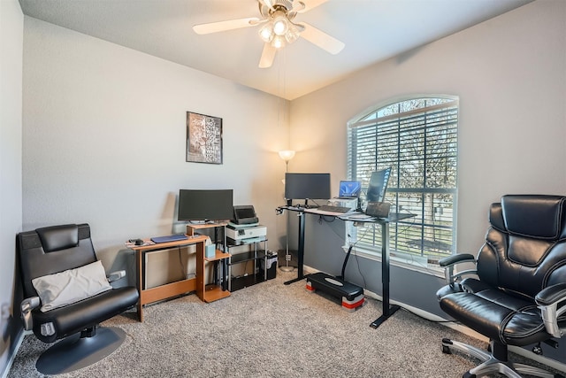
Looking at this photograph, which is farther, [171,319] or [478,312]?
[171,319]

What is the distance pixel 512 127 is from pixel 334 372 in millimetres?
2284

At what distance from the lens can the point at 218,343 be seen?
191 centimetres

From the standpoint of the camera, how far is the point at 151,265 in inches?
104

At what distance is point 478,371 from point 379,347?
2.01 ft

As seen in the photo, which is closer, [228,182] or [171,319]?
[171,319]

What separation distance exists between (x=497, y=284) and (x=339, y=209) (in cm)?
140

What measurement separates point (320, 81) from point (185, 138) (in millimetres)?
1930

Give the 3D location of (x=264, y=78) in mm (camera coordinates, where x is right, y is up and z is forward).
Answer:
(-241, 1471, 3121)

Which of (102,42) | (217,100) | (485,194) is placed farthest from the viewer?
(217,100)

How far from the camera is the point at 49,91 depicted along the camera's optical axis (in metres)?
2.11

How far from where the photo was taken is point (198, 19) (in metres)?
2.03

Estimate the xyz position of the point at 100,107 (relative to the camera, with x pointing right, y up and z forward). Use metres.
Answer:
(-1.82, 0.81, 2.34)

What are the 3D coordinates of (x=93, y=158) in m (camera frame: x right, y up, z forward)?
(-1.87, 0.31, 2.31)

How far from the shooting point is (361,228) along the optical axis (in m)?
3.05

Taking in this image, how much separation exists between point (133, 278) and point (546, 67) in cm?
408

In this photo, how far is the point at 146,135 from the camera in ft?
8.57

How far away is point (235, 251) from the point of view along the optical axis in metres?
3.39

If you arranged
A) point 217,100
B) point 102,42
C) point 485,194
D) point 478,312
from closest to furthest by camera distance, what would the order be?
point 478,312 < point 485,194 < point 102,42 < point 217,100

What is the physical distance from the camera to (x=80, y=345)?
1819 mm

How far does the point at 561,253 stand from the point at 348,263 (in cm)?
186

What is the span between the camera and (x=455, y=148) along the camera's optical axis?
2.16 meters

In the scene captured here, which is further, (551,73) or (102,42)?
(102,42)
